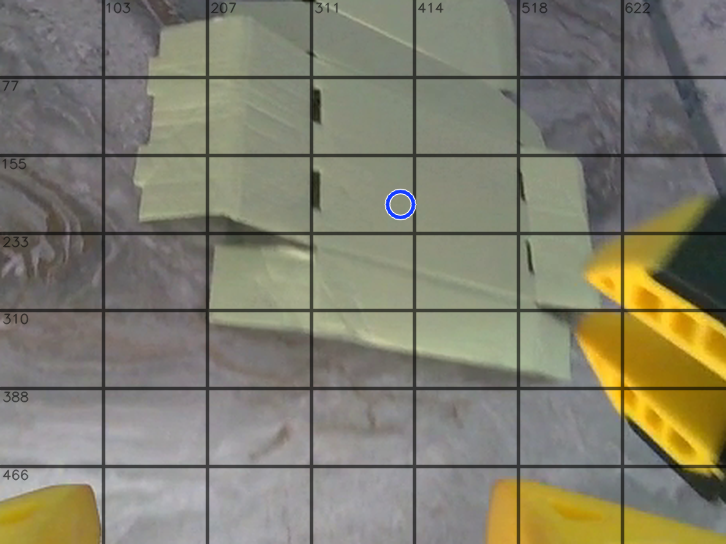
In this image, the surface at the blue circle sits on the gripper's right.
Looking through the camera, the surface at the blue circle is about 0.304 meters away.
